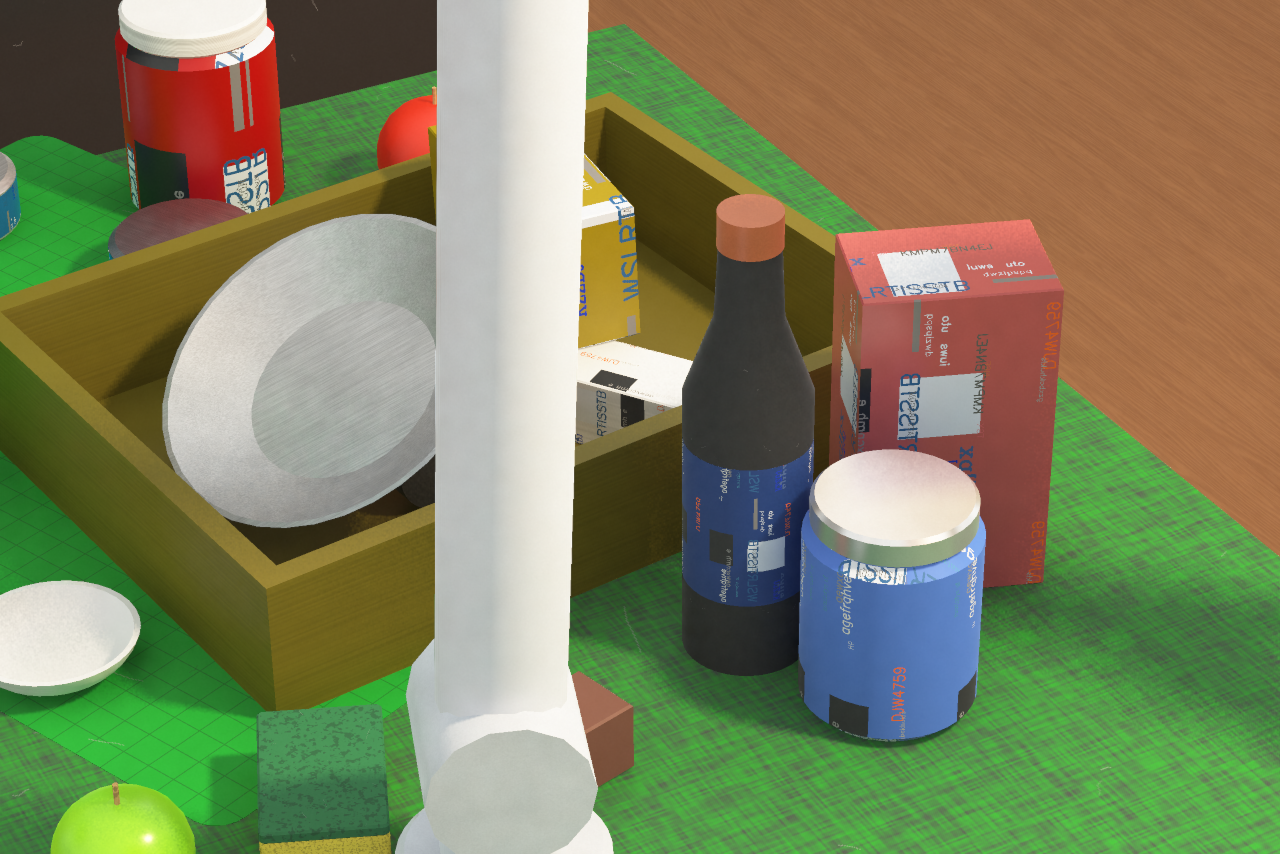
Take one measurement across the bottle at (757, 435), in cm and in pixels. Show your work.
True span: about 5.9 cm
Endpoints: (682, 435), (813, 435)
Apparent span = 813 - 682 = 131 px
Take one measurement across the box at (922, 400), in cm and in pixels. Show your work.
True span: about 10.9 cm
Endpoints: (831, 398), (1055, 404)
Apparent span = sqrt((1055 - 831)^2 + (404 - 398)^2) = 224 px
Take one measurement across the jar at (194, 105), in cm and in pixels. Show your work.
True span: about 8.8 cm
Endpoints: (122, 111), (278, 99)
Apparent span = sqrt((278 - 122)^2 + (111 - 99)^2) = 156 px
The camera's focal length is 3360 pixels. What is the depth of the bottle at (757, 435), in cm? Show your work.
Depth = focal length * true span / apparent span = 3360 * 5.9 / 131 = 151.3 cm
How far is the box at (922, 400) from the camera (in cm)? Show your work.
Depth = focal length * true span / apparent span = 3360 * 10.9 / 224 = 163.5 cm
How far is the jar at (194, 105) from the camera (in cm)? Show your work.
Depth = focal length * true span / apparent span = 3360 * 8.8 / 156 = 189.5 cm
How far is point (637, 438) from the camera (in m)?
1.595
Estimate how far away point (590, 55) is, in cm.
209.9
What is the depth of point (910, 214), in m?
3.160
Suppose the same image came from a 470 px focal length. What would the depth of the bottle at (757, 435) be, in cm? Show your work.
Depth = focal length * true span / apparent span = 470 * 5.9 / 131 = 21.2 cm
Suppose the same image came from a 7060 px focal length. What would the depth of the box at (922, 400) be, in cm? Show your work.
Depth = focal length * true span / apparent span = 7060 * 10.9 / 224 = 343.5 cm
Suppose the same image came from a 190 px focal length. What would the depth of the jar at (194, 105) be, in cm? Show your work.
Depth = focal length * true span / apparent span = 190 * 8.8 / 156 = 10.7 cm
